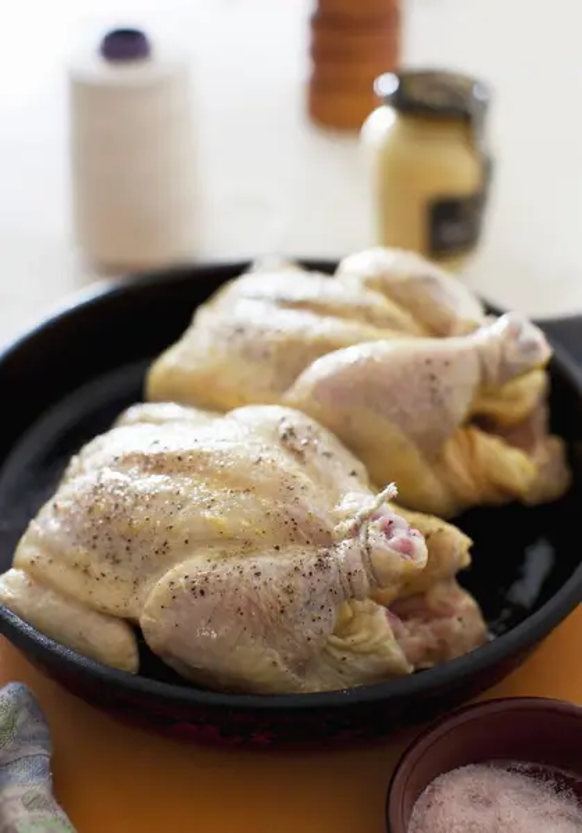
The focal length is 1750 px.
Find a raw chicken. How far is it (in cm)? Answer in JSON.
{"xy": [381, 374], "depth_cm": 74.8}
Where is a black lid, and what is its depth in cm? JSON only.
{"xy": [434, 93], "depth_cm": 91.6}
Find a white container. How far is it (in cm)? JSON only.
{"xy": [134, 154], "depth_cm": 96.3}
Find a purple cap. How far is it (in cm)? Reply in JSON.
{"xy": [125, 45], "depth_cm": 93.6}
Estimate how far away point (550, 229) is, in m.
1.06
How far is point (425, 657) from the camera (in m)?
0.72
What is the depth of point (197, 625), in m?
0.68
